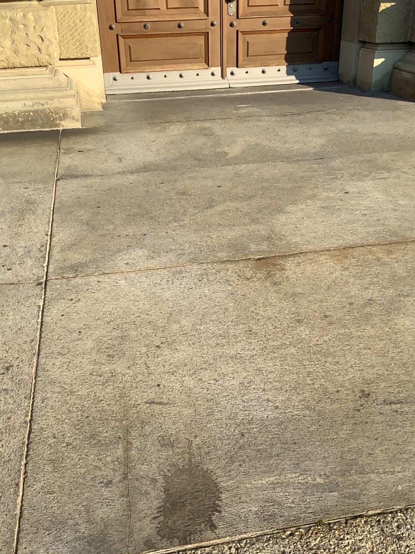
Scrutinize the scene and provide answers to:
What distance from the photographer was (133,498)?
1384mm

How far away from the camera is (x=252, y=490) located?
1.40 metres

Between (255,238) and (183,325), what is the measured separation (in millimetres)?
833

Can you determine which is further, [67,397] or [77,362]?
[77,362]

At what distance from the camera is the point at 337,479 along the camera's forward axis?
4.67 ft

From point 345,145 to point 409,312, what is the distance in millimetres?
2479

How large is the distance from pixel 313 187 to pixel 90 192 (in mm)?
1325

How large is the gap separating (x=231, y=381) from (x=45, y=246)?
134 cm

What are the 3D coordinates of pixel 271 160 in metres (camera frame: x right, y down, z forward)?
(0.44, -0.80, 3.87)

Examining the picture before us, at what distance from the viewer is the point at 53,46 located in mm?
4636

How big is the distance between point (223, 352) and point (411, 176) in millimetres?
2177

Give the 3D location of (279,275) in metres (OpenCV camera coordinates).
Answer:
(0.31, -0.01, 2.42)

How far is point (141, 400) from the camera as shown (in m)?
1.71

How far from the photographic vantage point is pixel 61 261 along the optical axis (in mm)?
2545

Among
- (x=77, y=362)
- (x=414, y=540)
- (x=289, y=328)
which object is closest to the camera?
(x=414, y=540)

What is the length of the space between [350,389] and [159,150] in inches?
109

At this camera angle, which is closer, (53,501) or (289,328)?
(53,501)

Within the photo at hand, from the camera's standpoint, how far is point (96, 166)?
376 centimetres

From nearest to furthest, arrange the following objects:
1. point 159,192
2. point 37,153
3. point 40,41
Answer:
point 159,192 < point 37,153 < point 40,41

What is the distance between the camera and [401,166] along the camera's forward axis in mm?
3722

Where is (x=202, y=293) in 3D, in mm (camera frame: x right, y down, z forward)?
(-22, 68, 2274)

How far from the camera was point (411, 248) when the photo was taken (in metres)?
2.60

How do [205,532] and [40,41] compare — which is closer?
[205,532]
